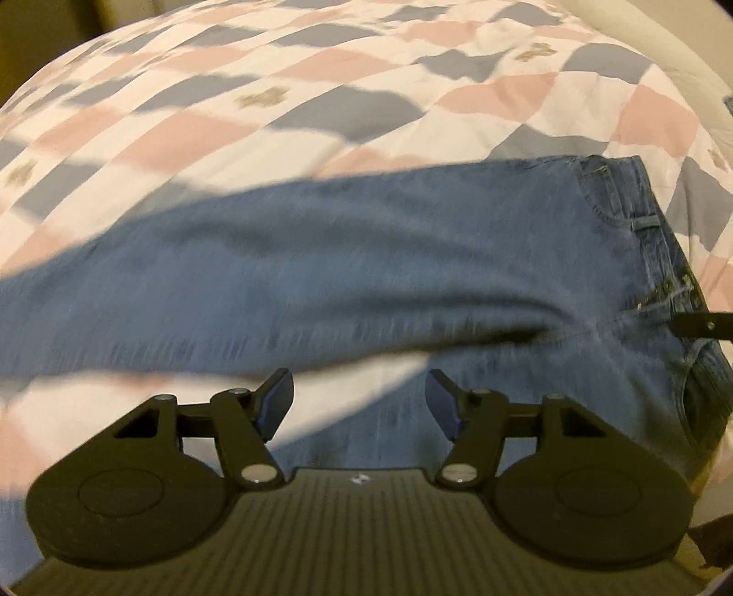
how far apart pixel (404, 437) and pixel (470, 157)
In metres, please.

0.335 metres

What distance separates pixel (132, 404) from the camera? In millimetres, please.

238 millimetres

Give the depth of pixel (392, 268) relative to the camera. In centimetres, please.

29.3 centimetres

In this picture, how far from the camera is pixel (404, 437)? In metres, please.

0.241 metres

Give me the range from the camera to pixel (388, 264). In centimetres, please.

29.6 centimetres

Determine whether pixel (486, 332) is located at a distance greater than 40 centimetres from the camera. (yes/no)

no

